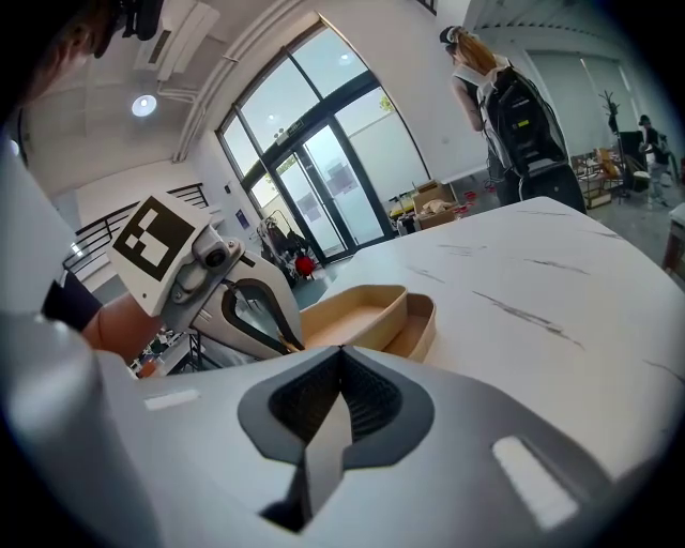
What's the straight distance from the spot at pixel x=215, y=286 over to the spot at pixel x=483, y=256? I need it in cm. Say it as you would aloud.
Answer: Forty-two centimetres.
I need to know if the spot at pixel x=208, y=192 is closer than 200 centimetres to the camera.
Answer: No.
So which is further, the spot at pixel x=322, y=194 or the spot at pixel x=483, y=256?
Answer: The spot at pixel x=322, y=194.
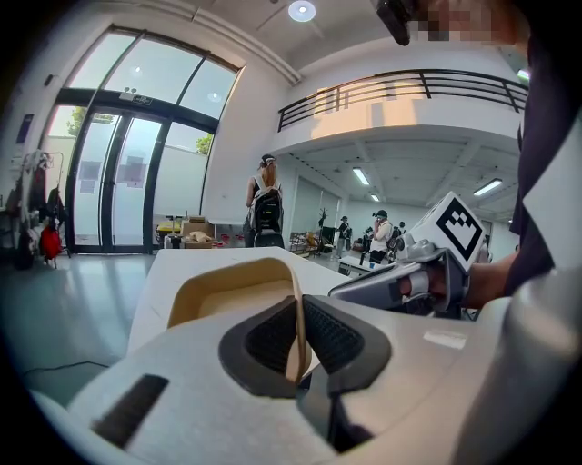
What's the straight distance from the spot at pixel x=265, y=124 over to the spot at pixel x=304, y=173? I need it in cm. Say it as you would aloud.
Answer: One hundred seventy-six centimetres.
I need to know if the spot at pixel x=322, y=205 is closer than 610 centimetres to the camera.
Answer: Yes.
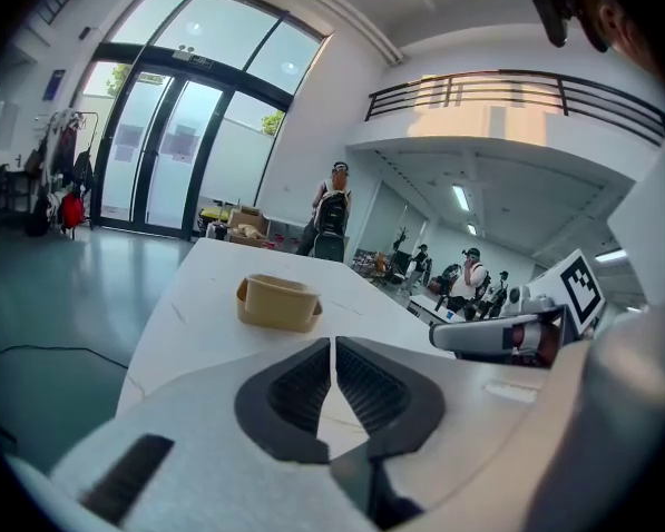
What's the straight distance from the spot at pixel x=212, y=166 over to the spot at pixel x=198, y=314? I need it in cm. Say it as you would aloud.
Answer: Two hundred seventy-nine centimetres.
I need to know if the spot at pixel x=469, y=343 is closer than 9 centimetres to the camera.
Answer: No.
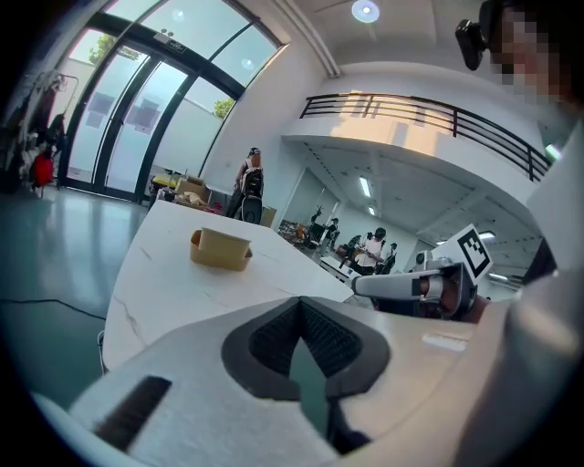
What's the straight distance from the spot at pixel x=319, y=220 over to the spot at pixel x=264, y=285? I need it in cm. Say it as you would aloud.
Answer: Four hundred ninety-five centimetres.
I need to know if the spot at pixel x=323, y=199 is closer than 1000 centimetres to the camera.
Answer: Yes.
